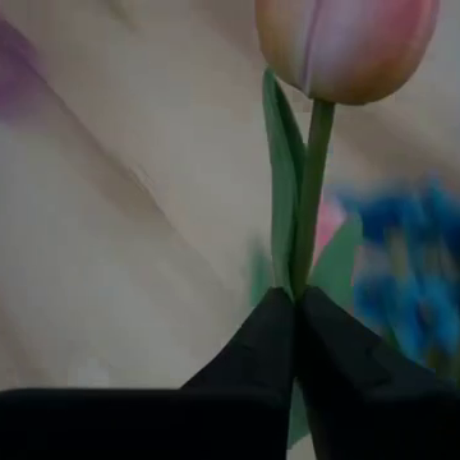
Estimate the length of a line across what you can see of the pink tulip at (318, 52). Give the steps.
Physical size ~ 3.2 cm
Opposite edges: (262, 52), (423, 52)
Apparent size = 423 - 262 = 161 px
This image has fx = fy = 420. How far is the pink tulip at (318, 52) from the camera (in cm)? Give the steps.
Depth = focal length * physical size / apparent size = 420 * 3.2 / 161 = 8.3 cm
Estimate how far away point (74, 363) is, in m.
0.26
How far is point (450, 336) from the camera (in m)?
0.19
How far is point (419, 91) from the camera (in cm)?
25.2
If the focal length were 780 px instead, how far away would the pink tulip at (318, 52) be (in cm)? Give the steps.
Depth = focal length * physical size / apparent size = 780 * 3.2 / 161 = 15.5 cm
